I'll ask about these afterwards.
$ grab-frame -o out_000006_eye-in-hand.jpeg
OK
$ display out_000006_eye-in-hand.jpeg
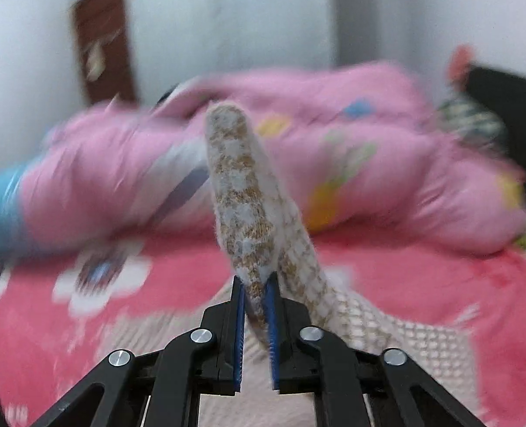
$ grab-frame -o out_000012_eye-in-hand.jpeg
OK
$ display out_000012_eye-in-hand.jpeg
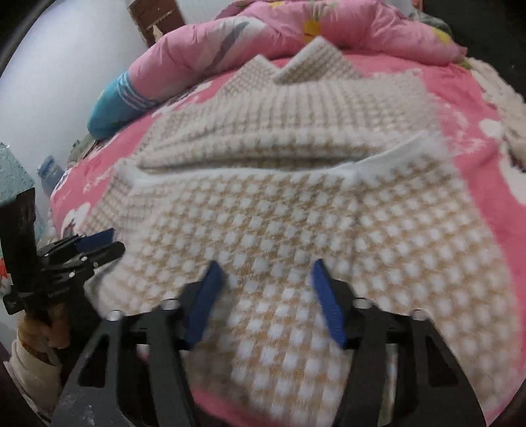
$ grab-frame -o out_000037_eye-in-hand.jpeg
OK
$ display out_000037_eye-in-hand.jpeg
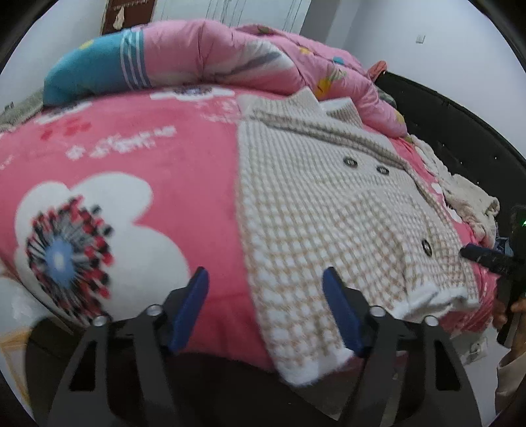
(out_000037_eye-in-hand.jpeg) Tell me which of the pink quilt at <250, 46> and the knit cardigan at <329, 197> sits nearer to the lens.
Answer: The knit cardigan.
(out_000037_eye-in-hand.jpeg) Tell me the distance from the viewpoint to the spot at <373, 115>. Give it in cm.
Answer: 69.6 centimeters.
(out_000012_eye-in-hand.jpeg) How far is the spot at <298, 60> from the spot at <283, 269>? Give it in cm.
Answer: 30.9 centimeters.
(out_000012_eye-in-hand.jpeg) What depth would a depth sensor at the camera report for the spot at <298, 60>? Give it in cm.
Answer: 24.9 centimeters.
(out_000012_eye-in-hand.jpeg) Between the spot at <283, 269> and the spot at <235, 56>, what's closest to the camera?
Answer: The spot at <283, 269>.
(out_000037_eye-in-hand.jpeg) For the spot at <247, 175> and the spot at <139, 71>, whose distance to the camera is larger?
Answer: The spot at <139, 71>.
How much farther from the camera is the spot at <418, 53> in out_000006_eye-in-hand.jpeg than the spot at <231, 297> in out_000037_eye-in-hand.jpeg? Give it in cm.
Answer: 140.4 centimeters.
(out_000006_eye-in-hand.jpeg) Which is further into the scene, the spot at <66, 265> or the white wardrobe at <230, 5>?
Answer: The white wardrobe at <230, 5>.
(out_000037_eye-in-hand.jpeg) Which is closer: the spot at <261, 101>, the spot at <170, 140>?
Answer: The spot at <170, 140>.
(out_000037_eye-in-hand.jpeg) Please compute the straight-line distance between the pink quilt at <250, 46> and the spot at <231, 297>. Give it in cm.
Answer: 72.7 centimeters.
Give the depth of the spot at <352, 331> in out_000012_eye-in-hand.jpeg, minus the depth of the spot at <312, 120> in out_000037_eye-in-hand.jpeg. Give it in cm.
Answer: -28.8 centimeters.
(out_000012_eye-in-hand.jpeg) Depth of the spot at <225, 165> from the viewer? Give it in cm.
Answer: 19.3 centimeters.
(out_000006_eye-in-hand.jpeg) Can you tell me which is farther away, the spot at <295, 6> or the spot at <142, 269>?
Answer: The spot at <295, 6>.
